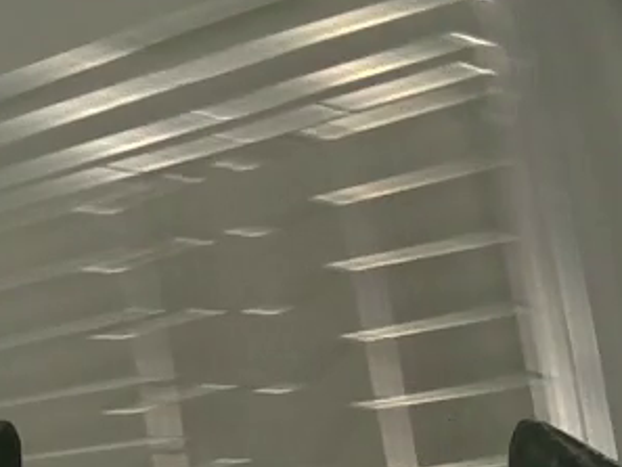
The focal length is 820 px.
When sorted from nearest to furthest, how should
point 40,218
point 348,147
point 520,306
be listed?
point 520,306 < point 348,147 < point 40,218

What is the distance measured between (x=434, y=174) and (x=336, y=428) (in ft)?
0.390

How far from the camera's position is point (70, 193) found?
1.338 feet

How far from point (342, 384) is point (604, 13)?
0.616ft

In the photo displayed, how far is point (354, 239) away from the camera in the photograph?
14.41 inches

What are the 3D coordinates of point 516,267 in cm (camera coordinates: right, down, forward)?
(8.5, 1.5, 34.5)

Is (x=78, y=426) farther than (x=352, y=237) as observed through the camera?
Yes

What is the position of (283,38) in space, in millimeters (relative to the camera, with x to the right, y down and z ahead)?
(-13, -87, 384)

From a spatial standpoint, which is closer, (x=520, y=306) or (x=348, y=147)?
(x=520, y=306)

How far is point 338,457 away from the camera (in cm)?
35.9

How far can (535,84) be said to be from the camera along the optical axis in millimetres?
351

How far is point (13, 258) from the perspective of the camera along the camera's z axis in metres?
0.414

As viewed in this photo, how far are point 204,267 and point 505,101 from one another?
0.152 meters

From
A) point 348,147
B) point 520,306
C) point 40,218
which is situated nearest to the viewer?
point 520,306

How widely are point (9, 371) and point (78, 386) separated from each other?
41 mm

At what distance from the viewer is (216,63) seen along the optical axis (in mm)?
392

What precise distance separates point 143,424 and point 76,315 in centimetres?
6.4

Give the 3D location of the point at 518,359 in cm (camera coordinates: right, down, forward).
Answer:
(8.6, 5.3, 34.1)

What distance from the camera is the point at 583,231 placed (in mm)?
340

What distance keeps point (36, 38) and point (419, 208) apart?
21.4 centimetres

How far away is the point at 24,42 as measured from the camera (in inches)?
16.65

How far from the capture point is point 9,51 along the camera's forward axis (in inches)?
16.73

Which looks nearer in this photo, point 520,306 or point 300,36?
point 520,306
